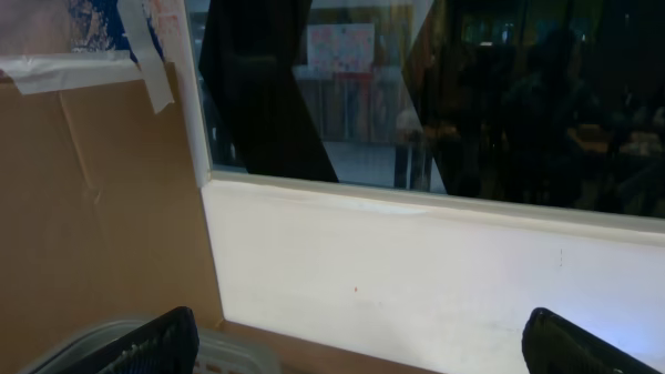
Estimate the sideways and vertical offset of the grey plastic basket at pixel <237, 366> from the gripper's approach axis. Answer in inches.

To line the gripper up with the grey plastic basket at pixel <237, 366> in its own frame, it should move 6.0 in left and 12.6 in down.

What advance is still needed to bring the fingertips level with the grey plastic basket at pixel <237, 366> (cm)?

The grey plastic basket at pixel <237, 366> is 24.5 cm ahead.

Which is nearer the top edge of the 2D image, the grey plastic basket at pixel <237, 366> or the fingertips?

The fingertips are closer to the top edge than the grey plastic basket at pixel <237, 366>.

